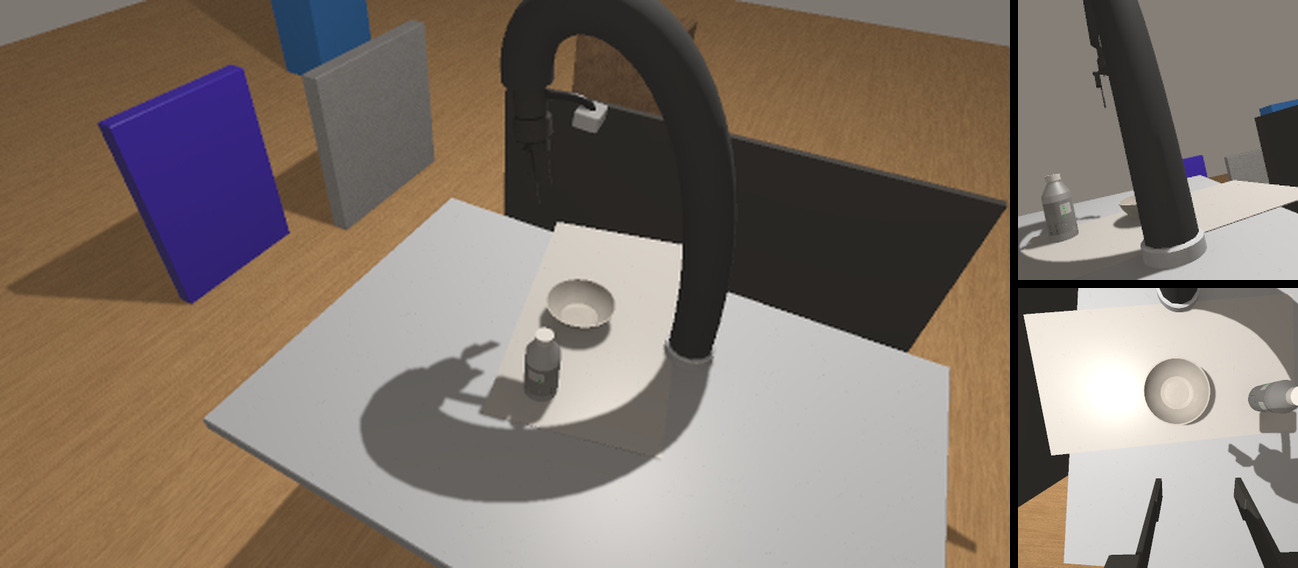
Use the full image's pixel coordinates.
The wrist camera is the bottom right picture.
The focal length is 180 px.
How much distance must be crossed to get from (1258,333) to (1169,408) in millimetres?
252

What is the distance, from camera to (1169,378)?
0.391 meters

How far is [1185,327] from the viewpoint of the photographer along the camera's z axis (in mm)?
377

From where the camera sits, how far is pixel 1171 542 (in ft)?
1.471

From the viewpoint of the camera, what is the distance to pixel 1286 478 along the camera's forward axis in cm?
38.9

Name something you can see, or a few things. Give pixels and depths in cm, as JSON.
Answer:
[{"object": "bottle", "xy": [1278, 397], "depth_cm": 26.8}, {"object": "bowl", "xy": [1176, 391], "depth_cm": 39.3}]

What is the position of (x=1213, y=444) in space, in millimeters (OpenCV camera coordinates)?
(135, 40, 403)

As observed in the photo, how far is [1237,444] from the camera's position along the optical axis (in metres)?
0.395

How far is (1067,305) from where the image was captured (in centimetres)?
82.9

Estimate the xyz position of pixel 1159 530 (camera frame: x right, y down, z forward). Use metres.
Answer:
(0.011, 0.253, 0.448)

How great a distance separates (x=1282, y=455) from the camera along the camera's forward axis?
0.384 meters

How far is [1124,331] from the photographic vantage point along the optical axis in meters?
0.395
